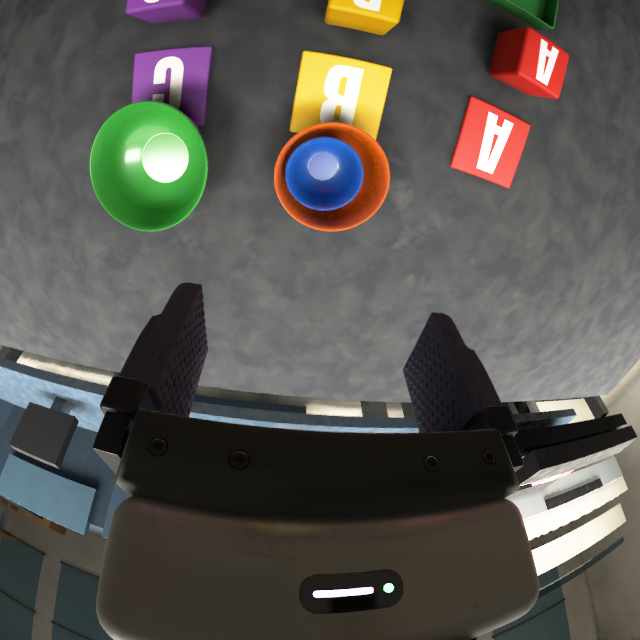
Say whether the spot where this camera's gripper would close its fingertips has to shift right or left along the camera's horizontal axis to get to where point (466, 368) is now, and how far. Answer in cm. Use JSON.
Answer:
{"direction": "right", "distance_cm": 5.5}

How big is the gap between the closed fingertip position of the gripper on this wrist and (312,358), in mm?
418

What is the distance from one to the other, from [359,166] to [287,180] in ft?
0.246

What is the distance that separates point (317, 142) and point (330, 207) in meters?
0.074

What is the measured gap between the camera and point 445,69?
25.0 cm

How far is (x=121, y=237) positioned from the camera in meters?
0.374

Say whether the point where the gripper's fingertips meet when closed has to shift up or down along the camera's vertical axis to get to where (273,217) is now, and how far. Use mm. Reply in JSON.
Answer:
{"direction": "up", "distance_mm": 136}

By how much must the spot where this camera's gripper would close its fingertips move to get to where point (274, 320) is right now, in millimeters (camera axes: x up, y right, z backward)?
(5, -70, -353)

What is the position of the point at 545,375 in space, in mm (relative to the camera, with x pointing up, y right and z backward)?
(-142, 578, -630)

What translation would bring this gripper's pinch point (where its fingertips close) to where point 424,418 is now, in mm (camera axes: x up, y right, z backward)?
(-36, 46, 12)

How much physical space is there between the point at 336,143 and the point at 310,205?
7.3 centimetres

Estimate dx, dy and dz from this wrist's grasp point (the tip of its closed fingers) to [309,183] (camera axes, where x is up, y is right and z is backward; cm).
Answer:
(16.2, -1.0, -19.8)

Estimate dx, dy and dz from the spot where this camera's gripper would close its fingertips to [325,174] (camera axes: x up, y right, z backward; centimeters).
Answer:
(17.4, 0.9, -19.7)

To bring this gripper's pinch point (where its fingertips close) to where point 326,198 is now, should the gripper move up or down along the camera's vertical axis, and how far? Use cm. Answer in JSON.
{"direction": "up", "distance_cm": 14.2}

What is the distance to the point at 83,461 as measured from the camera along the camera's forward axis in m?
1.381

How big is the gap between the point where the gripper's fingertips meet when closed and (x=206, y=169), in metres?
0.237

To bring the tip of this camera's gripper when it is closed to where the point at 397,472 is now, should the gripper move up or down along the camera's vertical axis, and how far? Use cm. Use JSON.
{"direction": "down", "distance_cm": 2.8}

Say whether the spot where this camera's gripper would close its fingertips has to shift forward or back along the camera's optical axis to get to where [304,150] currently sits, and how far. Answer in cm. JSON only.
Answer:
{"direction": "forward", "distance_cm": 16.7}

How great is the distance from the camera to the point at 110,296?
439 mm

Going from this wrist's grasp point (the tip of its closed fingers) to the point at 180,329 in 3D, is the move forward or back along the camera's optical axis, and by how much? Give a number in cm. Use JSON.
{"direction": "back", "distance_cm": 3.9}
